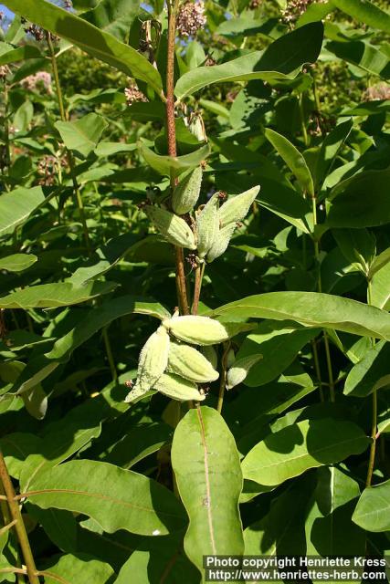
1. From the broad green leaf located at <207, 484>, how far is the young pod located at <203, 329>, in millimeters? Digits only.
150
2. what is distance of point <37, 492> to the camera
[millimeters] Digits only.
1007
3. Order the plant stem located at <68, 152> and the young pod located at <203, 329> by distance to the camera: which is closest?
young pod
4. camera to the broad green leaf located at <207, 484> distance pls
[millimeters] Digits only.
872
